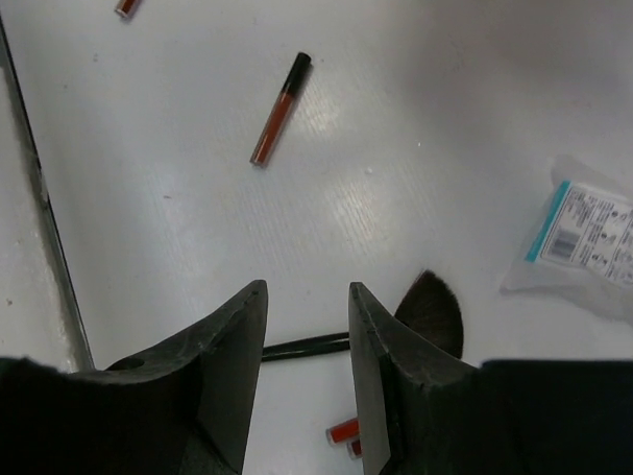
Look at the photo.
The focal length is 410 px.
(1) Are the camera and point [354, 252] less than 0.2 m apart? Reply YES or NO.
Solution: NO.
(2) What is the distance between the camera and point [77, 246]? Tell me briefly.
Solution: Around 0.367 m.
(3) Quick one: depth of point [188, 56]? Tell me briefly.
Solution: Somewhere near 0.376 m.
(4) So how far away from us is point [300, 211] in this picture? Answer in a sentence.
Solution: It's 0.336 m away.
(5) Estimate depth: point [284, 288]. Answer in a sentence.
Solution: It's roughly 0.329 m from the lens.
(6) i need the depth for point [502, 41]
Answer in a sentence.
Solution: Point [502, 41] sits about 0.328 m away.
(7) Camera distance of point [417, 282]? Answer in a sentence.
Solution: The camera is 0.305 m from point [417, 282].
